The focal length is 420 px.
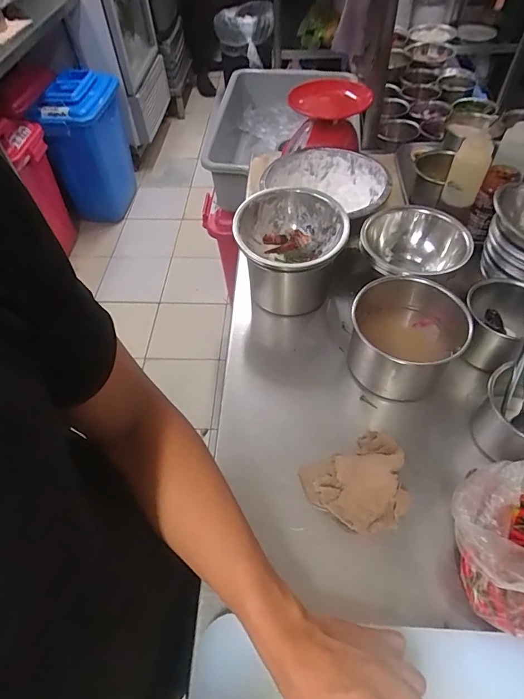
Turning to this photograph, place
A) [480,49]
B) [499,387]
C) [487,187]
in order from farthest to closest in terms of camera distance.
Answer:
1. [480,49]
2. [487,187]
3. [499,387]

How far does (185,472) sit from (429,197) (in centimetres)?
70.5

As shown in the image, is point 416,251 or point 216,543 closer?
point 216,543

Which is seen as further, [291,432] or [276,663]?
[291,432]

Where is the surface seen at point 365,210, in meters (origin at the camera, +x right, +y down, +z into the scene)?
(0.180, -0.241, 0.725)

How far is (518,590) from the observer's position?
37.7 cm

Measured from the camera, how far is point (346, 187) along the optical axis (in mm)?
875

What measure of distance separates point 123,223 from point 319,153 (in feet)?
5.767

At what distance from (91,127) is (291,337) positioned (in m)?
1.876

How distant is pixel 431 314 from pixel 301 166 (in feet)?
1.462

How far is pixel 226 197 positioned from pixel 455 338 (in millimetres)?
806

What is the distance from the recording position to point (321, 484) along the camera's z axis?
20.23 inches

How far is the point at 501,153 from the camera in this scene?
700 millimetres

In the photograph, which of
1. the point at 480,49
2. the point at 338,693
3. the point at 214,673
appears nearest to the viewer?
the point at 338,693

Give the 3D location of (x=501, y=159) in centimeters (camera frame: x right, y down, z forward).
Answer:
(39.6, -31.5, 69.4)

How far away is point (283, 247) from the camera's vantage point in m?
0.711

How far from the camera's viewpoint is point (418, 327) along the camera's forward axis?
63.5 centimetres

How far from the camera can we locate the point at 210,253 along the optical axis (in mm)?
2070

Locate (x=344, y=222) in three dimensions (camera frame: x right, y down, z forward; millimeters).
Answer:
(129, -199, 655)

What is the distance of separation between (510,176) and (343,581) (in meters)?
0.684

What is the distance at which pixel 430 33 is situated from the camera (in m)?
1.618

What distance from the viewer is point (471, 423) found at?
0.567 metres
